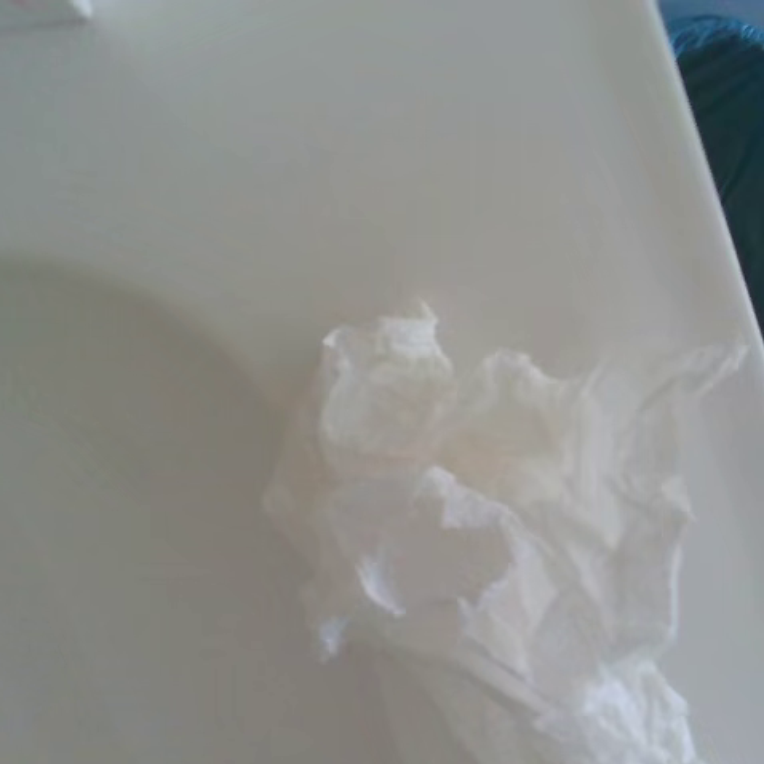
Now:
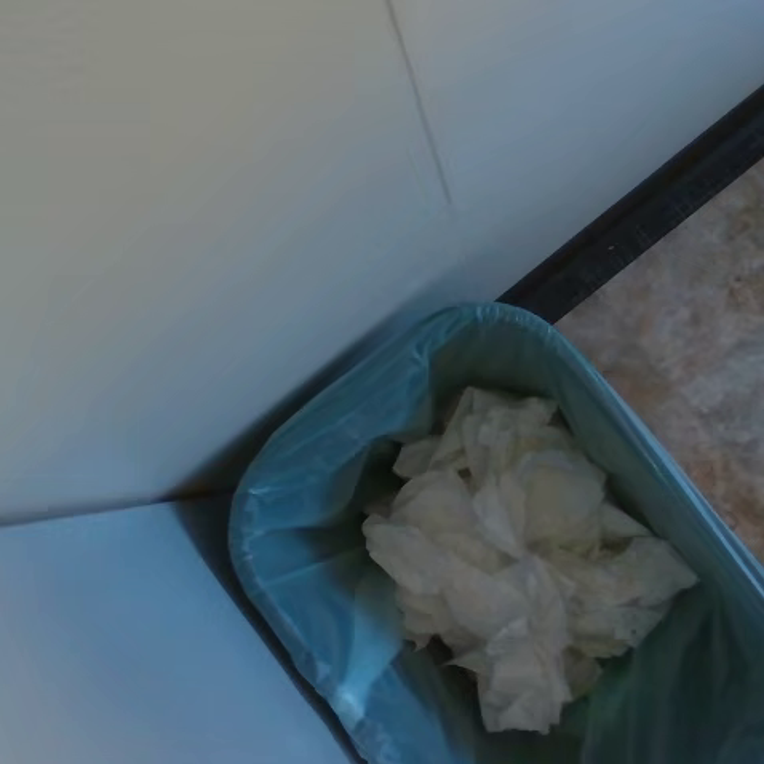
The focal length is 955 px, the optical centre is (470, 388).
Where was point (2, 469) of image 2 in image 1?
out of view
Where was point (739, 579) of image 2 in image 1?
out of view
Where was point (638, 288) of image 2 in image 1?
hidden
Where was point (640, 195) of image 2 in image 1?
out of view
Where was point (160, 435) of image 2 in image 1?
out of view
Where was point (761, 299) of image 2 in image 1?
out of view
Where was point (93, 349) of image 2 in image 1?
out of view
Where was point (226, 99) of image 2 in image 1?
out of view
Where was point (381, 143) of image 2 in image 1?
out of view
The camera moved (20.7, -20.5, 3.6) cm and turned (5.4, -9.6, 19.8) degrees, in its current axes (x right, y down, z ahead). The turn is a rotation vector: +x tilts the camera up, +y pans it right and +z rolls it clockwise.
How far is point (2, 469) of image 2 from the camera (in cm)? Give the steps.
Same point in image 1: out of view, so can't triangulate
Depth by eye ≈ 40.0 cm
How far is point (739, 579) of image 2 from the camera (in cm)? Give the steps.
Same point in image 1: out of view, so can't triangulate
Depth by eye ≈ 60.5 cm
